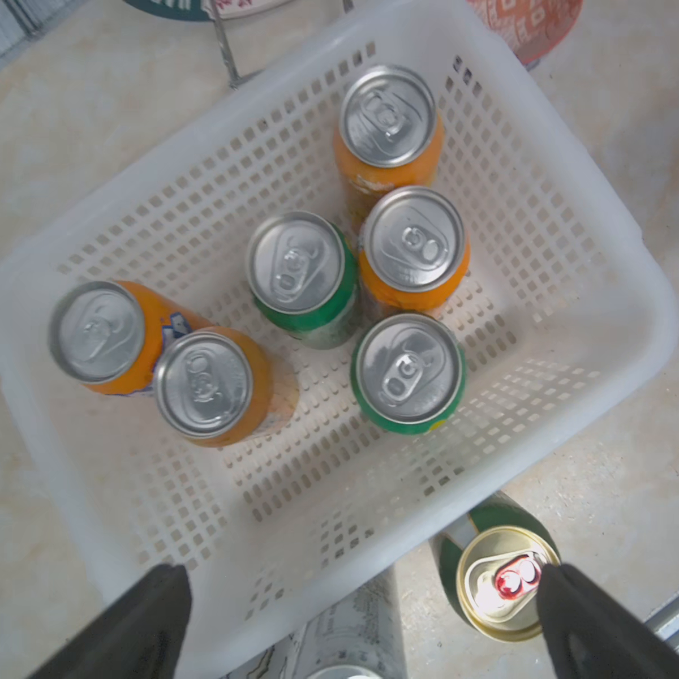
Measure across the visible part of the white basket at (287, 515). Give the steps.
Actual size ≈ 35.0 cm
Edge pixels: (59, 506), (577, 141)
Size in the image = sqrt((577 - 59)^2 + (506 - 141)^2) = 634 px
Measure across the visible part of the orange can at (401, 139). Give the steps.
Actual size ≈ 6.0 cm
Edge pixels: (335, 157), (443, 129)
Size in the image = sqrt((443 - 335)^2 + (157 - 129)^2) = 112 px
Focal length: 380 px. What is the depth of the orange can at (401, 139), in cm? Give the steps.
Depth = focal length * actual size / size in the image = 380 * 6.0 / 112 = 20.4 cm
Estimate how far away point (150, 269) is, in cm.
28.4
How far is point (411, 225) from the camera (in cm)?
20.1
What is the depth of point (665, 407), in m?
0.299
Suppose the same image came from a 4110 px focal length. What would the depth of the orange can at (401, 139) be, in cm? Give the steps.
Depth = focal length * actual size / size in the image = 4110 * 6.0 / 112 = 220.2 cm
